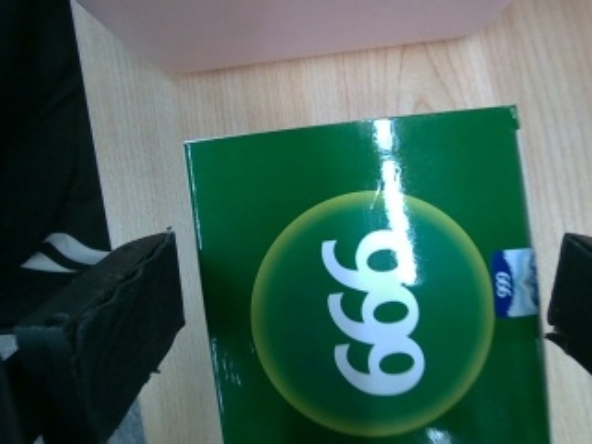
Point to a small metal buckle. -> This image doesn't seem to have a small metal buckle in it.
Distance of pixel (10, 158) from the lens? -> 241 mm
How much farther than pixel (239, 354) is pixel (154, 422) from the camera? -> 85 mm
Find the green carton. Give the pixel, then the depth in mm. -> (363, 278), 88 mm
